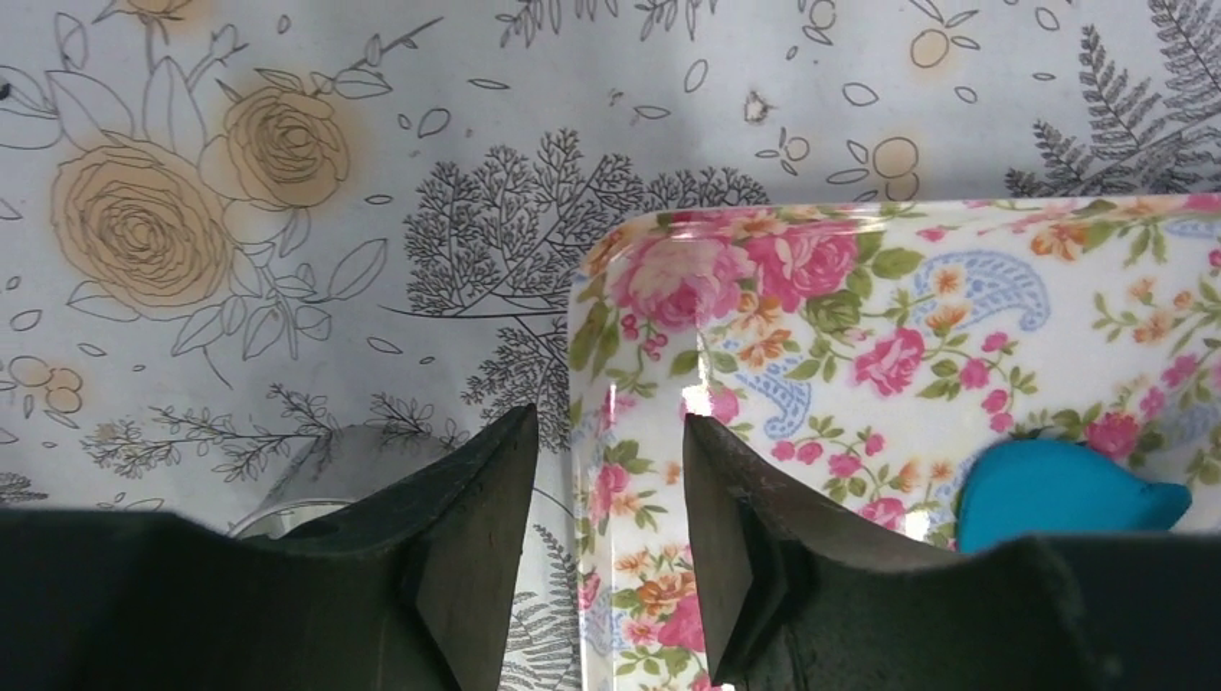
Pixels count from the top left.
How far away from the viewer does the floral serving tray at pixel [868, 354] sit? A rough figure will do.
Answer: 166 mm
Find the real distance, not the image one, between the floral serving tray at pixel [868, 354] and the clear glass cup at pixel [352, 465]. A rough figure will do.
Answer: 141 mm
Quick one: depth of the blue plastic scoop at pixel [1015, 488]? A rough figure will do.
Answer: 180 mm
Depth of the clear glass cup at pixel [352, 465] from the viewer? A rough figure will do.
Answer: 162 mm
